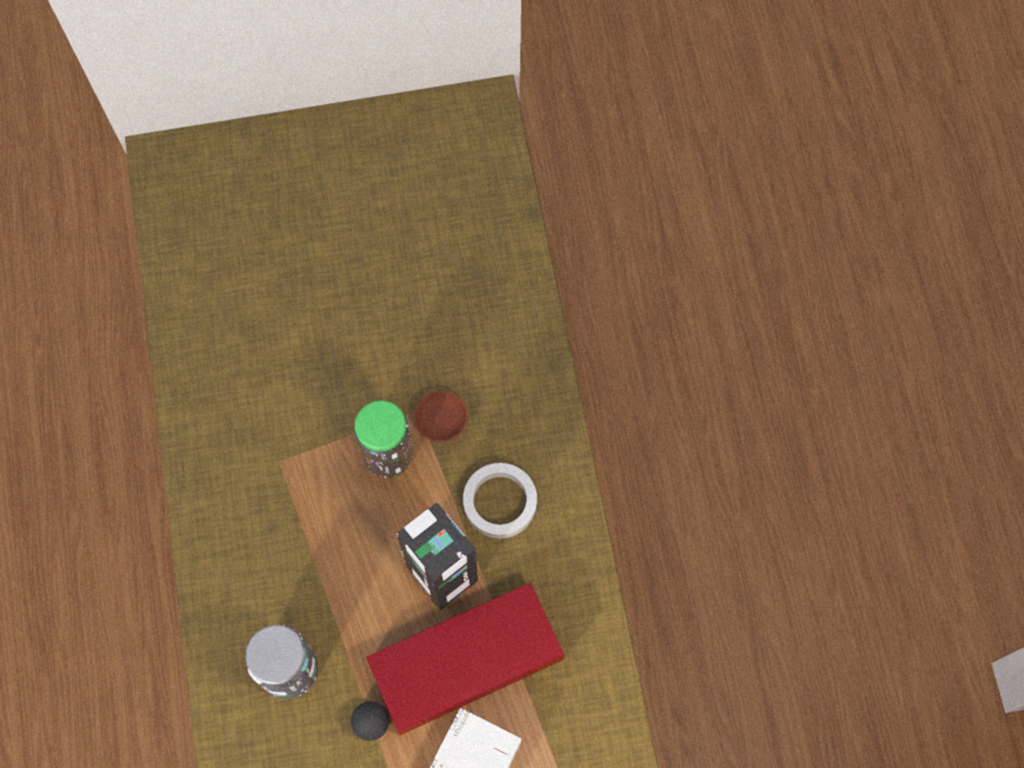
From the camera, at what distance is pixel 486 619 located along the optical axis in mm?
2047

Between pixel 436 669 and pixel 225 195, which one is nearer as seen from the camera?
pixel 436 669

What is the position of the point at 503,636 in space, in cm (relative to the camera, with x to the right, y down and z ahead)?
(-1.1, 33.9, 204.0)

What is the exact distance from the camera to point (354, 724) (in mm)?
2011

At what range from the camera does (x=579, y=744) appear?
2.046 metres

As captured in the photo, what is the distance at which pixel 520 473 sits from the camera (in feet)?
7.030

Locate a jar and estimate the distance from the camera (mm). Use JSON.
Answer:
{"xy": [384, 439], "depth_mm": 2034}

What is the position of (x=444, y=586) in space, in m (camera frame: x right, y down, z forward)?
(-0.088, 0.264, 1.982)

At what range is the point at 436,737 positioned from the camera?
2.048m

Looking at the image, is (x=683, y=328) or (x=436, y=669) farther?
(x=683, y=328)

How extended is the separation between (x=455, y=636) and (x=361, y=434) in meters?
0.299

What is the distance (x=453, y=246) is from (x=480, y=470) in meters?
0.359

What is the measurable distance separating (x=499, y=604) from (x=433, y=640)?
101mm

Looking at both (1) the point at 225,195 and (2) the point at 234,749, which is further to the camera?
(1) the point at 225,195

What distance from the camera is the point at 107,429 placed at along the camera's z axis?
3128mm

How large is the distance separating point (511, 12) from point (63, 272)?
1437 mm

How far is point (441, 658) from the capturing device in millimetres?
2030

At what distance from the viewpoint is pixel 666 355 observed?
3.185 meters
